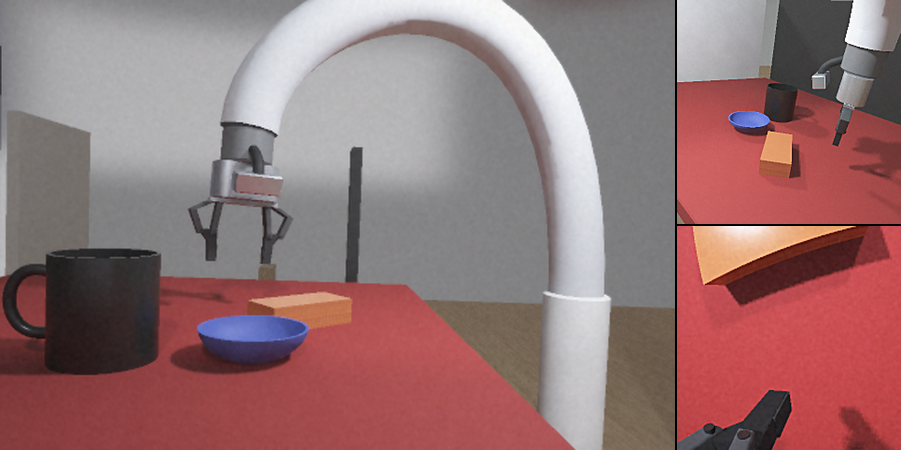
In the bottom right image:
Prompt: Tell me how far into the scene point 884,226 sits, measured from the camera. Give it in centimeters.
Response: 12.0 centimeters

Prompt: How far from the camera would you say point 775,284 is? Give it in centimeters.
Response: 14.6 centimeters

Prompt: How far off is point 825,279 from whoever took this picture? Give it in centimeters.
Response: 13.7 centimeters

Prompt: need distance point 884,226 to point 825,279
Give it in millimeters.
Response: 57 millimeters

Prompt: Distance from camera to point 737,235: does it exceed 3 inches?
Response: yes

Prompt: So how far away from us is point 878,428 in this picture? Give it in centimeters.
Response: 15.1 centimeters

